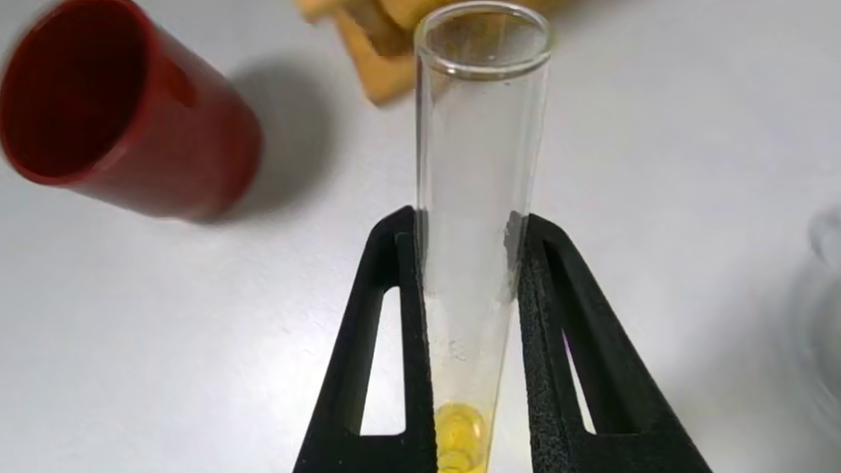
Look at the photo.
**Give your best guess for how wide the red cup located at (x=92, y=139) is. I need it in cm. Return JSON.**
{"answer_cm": 7.3}

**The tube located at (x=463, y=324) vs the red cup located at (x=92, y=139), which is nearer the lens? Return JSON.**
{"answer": "tube"}

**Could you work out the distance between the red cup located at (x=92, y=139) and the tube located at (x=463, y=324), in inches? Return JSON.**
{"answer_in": 9.9}

